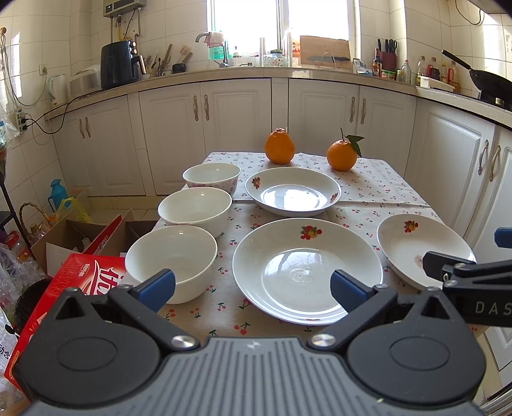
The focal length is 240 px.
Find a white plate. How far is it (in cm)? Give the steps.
Position in the image: (285, 191)
Edge pixels: (246, 192), (340, 192)
Apparent size = 340 − 246 = 94 px
Real size ≈ 17.8 cm
Depth = focal length × real size ÷ apparent size = 240 × 17.8 ÷ 94 = 45.4 cm
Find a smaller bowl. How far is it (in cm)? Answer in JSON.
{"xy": [214, 173], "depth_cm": 49.4}
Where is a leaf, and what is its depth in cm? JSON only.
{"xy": [354, 145], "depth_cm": 56.0}
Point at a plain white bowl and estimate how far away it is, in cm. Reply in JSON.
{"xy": [201, 207], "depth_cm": 39.5}
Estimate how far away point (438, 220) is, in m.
0.397
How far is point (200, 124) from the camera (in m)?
1.230
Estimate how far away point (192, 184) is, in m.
0.411
